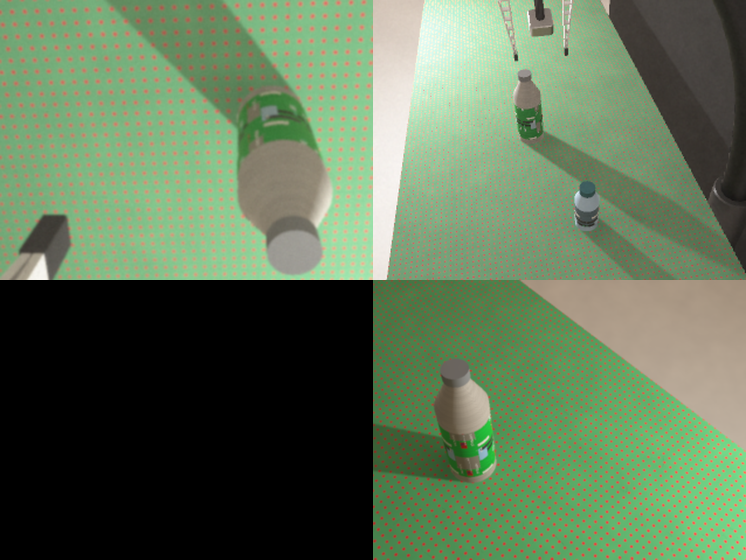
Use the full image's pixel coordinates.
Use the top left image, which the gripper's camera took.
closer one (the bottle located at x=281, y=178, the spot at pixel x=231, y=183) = The bottle located at x=281, y=178.
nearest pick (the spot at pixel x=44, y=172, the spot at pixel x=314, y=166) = The spot at pixel x=314, y=166.
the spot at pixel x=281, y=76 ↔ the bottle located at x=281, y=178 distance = 14.8 centimetres.
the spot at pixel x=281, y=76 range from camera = 38.8 centimetres.
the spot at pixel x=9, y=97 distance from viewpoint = 42.6 centimetres.
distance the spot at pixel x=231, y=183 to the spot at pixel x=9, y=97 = 22.1 centimetres.
